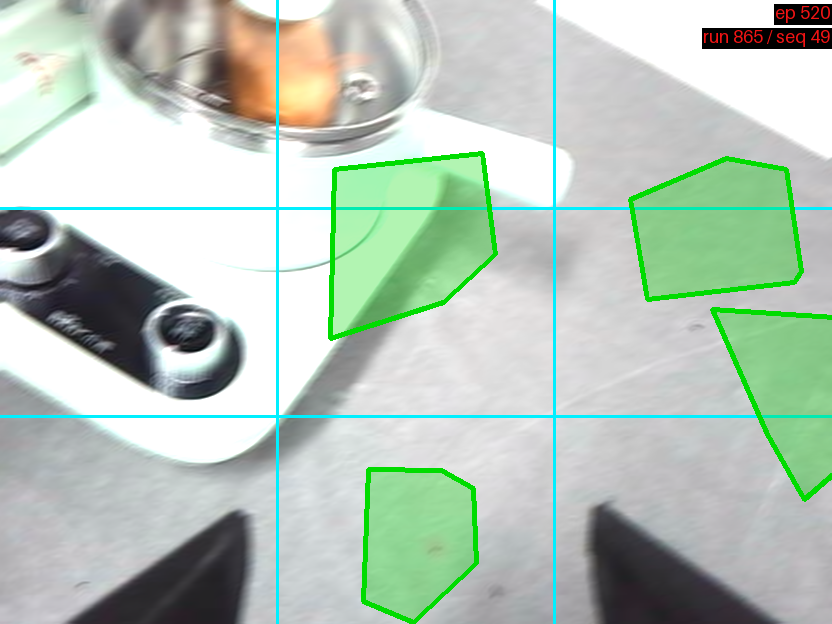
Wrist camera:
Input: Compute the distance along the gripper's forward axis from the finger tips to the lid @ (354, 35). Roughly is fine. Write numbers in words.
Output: thirty-one centimetres
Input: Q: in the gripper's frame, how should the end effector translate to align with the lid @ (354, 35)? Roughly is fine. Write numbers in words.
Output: left three centimetres / up nine centimetres
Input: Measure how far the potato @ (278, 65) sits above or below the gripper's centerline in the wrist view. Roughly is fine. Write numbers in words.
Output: up seven centimetres
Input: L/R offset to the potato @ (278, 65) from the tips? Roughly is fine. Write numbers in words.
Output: left six centimetres
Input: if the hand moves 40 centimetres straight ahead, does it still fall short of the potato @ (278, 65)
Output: no
